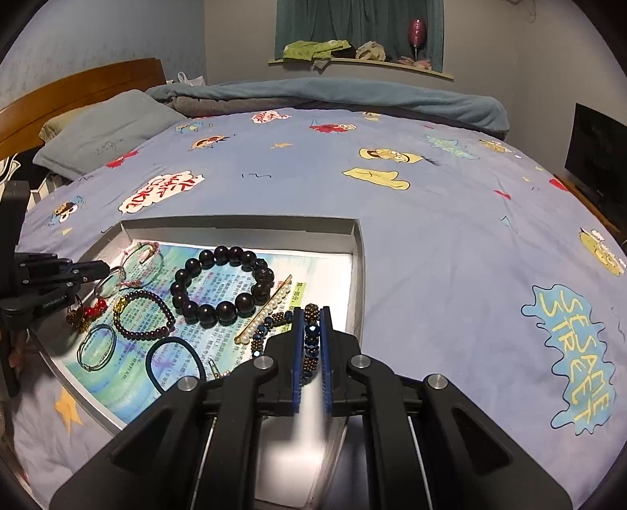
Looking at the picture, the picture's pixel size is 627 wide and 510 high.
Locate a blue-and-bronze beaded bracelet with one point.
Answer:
[313, 337]

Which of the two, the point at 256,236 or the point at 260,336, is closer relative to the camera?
the point at 260,336

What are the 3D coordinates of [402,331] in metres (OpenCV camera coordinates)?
(0.059, 0.050, 0.148)

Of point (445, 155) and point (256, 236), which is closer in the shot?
point (256, 236)

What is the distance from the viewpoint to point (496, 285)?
171mm

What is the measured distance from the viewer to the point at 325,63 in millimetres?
1588

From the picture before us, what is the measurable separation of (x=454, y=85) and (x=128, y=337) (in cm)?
244.0

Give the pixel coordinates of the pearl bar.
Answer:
(264, 309)

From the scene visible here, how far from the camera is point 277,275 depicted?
19.0 centimetres

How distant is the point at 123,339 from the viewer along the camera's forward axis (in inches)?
5.67

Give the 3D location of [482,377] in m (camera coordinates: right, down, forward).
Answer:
(0.109, 0.078, 0.114)

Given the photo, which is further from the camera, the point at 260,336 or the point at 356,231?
the point at 356,231

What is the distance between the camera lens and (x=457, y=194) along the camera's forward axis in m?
0.306

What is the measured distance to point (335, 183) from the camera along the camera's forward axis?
32.6cm

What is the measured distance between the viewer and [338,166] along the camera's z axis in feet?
1.237

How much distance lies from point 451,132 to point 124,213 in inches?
36.50

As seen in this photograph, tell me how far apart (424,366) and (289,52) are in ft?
7.517

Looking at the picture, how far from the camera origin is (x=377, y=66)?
1.554 m

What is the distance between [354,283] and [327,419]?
9.0 cm
